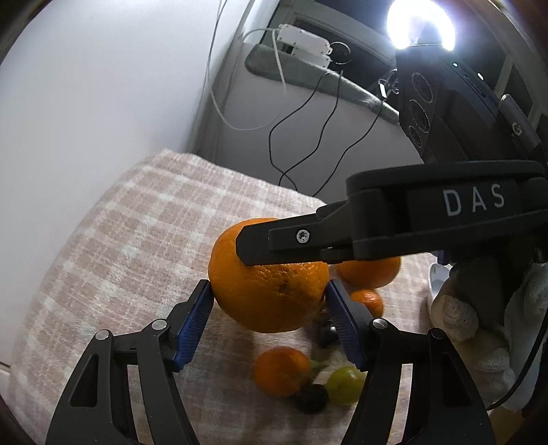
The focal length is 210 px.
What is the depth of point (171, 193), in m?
0.219
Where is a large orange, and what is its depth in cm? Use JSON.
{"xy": [276, 297], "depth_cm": 9.6}
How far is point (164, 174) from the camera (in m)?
0.236
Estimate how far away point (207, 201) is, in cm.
23.1
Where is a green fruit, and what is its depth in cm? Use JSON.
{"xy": [345, 383], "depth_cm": 11.1}
